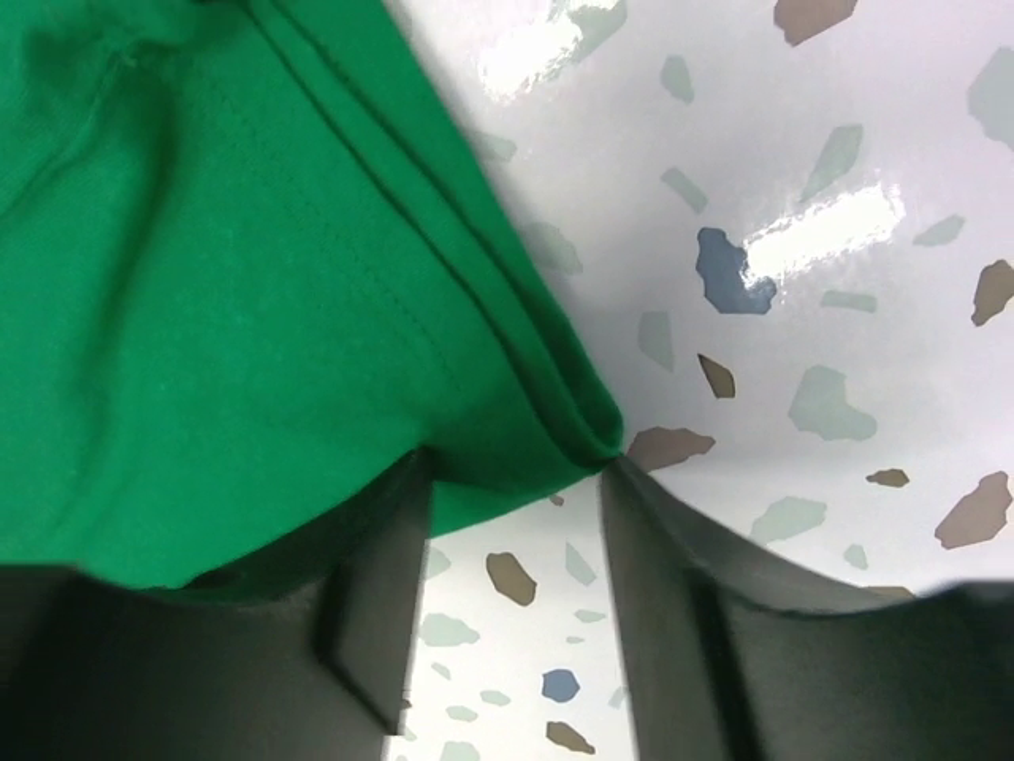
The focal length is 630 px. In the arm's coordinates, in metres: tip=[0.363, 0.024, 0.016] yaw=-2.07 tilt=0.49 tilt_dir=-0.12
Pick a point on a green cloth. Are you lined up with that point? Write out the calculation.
Green cloth: pixel (273, 289)
Where the gripper would land: (513, 465)
Gap right in the picture: about -0.054 m
Gap up in the picture: about 0.041 m
Picture right, in the arm's axes = (cos(yaw), sin(yaw)) = (cos(-2.07), sin(-2.07)) = (-0.479, -0.878)
Picture up, in the arm's axes = (-sin(yaw), cos(yaw)) = (0.878, -0.479)
Move = gap right * picture right + gap up * picture up = -0.054 * (-0.479, -0.878) + 0.041 * (0.878, -0.479) = (0.062, 0.028) m
Goal = tip + move = (0.363, 0.024) + (0.062, 0.028) = (0.425, 0.052) m
Distance to move = sqrt(0.062^2 + 0.028^2) = 0.068 m
Lined up (within 0.02 m)? 0.068 >= 0.02, so no
